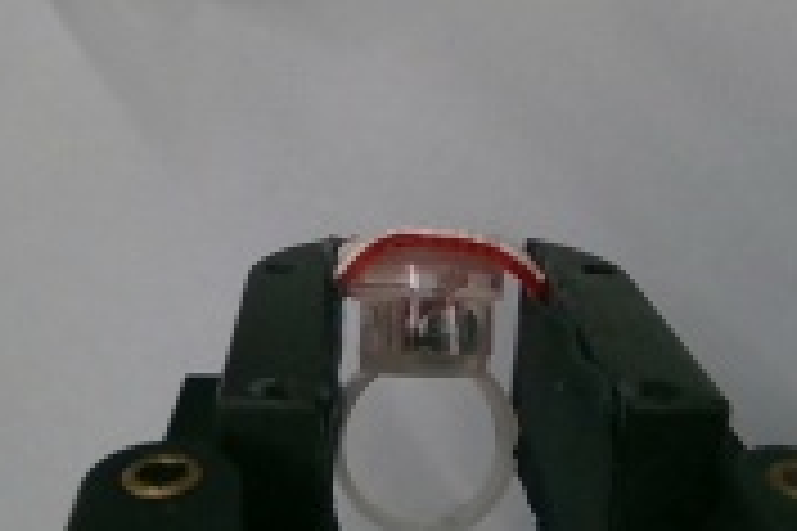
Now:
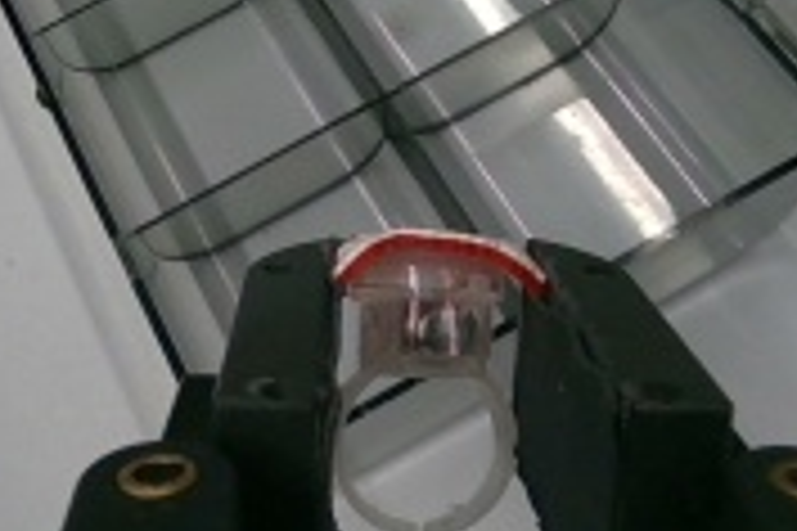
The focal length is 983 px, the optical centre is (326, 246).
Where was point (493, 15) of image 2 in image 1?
out of view
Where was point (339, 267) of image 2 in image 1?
on the gripper
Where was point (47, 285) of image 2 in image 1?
out of view
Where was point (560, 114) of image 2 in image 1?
out of view
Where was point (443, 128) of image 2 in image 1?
out of view
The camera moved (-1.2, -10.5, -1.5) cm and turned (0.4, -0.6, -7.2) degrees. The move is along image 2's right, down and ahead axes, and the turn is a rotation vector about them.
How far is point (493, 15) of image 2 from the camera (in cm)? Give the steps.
In image 1: out of view, so can't triangulate
Estimated depth ≈ 23.8 cm
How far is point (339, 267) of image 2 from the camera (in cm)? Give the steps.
In image 1: it moves with the camera, so can't triangulate
Estimated depth ≈ 9.4 cm
